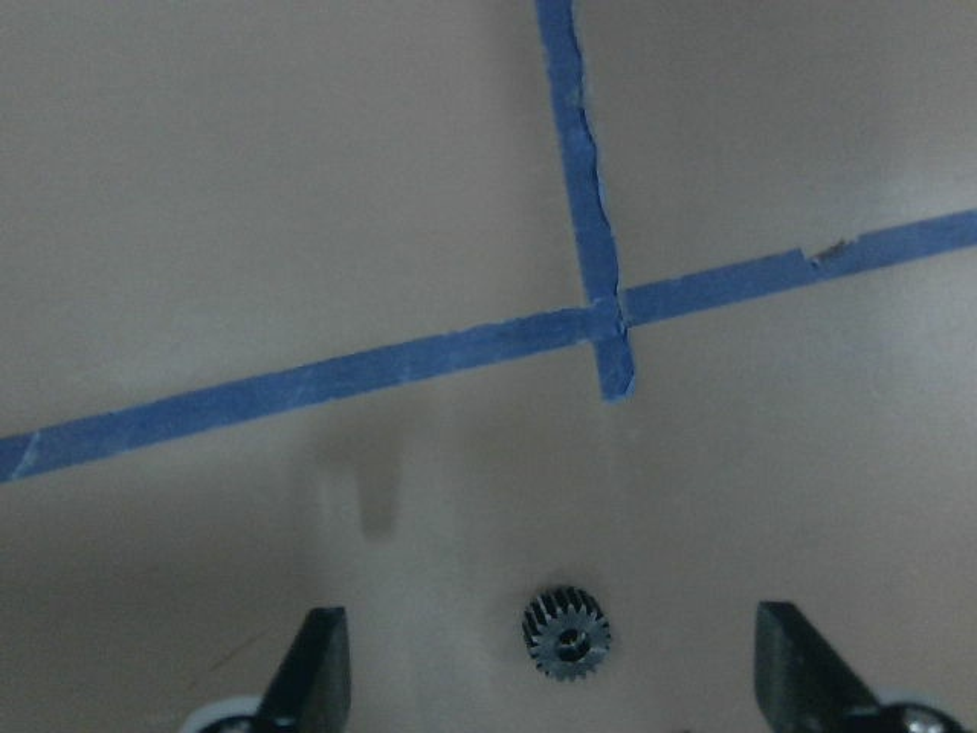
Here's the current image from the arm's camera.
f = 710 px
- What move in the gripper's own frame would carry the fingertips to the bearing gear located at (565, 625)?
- Looks like 0.6 centimeters to the right, 1.1 centimeters down and 2.2 centimeters forward.
